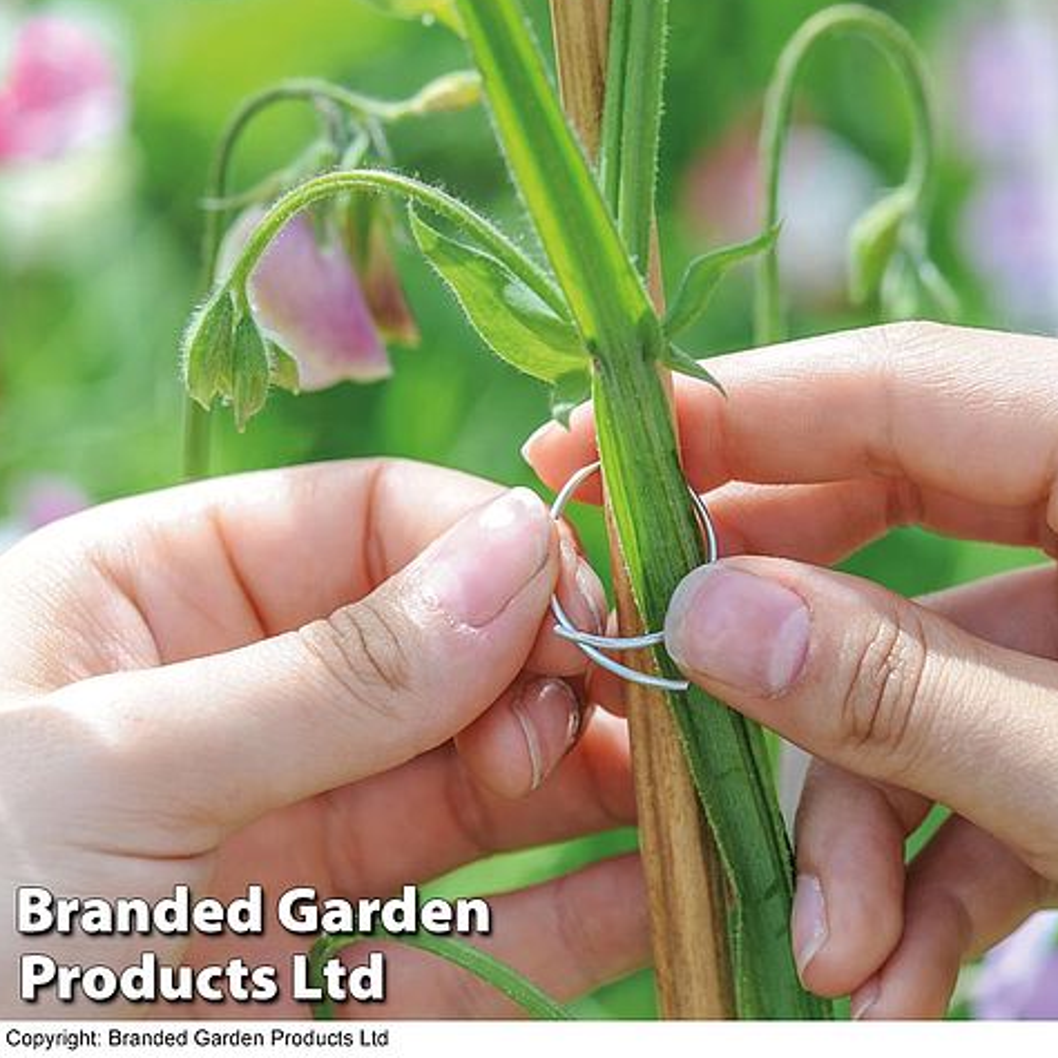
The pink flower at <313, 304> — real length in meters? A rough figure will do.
Maybe 0.03 metres.
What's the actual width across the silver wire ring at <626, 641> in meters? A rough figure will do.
Somewhere near 0.02 metres.
